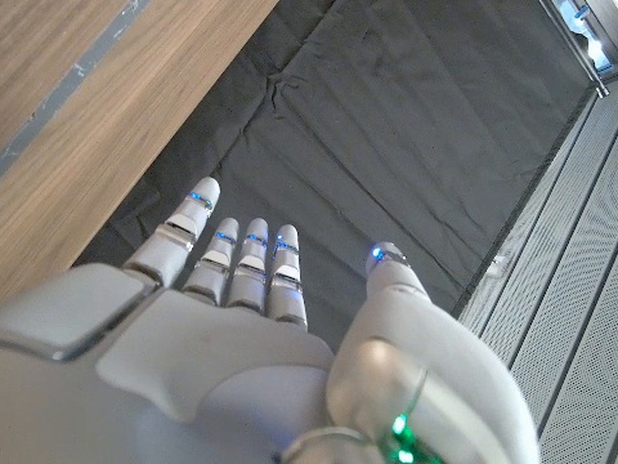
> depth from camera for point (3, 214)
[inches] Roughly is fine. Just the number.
9
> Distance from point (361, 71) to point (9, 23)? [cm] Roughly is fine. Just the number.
68
